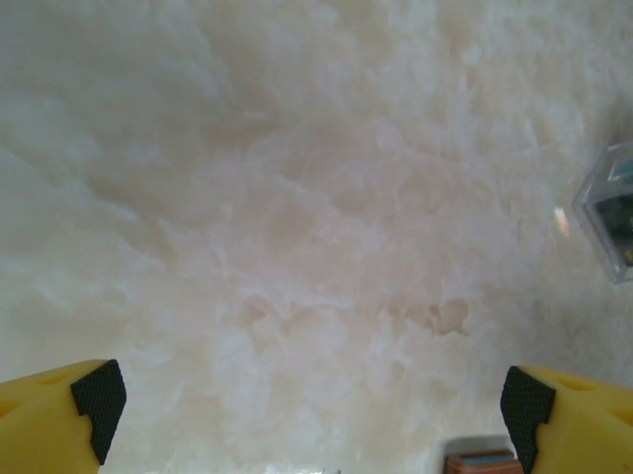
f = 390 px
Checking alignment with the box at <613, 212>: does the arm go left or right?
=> right
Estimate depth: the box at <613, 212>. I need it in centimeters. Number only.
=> 36.8
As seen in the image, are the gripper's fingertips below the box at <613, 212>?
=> yes
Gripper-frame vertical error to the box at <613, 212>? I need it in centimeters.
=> down: 6.6
